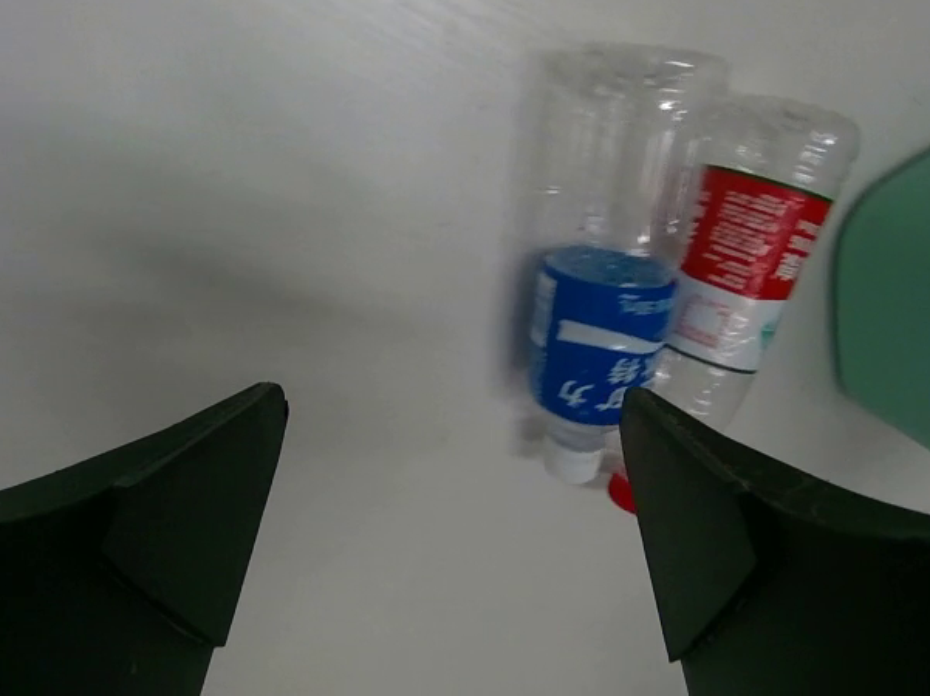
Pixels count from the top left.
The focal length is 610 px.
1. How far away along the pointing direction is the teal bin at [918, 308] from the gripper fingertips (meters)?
0.137
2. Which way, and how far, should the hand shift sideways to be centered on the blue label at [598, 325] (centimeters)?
right by 5.9
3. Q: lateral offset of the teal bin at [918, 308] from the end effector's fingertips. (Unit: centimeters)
right by 24.9
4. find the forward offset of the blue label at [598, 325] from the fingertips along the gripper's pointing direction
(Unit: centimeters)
8.6
